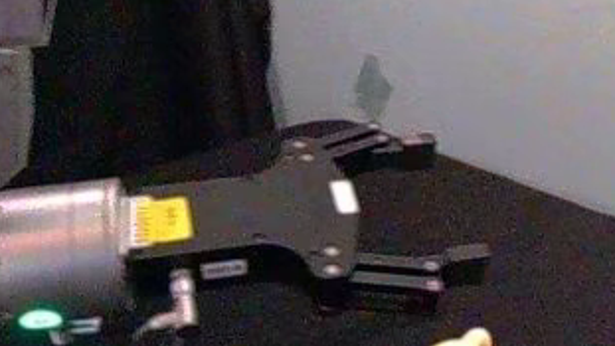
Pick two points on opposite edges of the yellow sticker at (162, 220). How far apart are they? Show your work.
Real size ≈ 2.3 cm
Endpoints: (134, 222), (191, 220)
Size in pixels = √((191 − 134)² + (222 − 220)²) = 57 px
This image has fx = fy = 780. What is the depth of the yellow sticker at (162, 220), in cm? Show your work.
Depth = focal length × real size ÷ size in pixels = 780 × 2.3 ÷ 57 = 31.5 cm
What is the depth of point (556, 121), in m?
0.623
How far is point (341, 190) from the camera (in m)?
0.348
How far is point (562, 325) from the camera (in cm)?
47.2
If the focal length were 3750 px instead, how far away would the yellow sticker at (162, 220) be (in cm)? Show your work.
Depth = focal length × real size ÷ size in pixels = 3750 × 2.3 ÷ 57 = 151.3 cm
